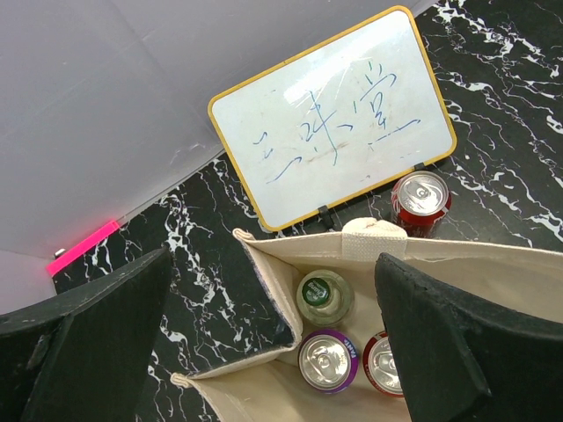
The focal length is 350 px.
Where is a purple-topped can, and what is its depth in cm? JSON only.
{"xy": [325, 360], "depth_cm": 35.8}
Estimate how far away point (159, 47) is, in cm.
43.7
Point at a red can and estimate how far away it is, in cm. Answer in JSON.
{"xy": [383, 366], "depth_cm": 34.2}
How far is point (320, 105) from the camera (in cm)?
47.3
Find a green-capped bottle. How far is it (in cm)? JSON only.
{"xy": [324, 297], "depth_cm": 32.8}
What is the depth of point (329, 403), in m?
0.379
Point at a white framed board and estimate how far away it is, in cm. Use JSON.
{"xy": [334, 123], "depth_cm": 47.8}
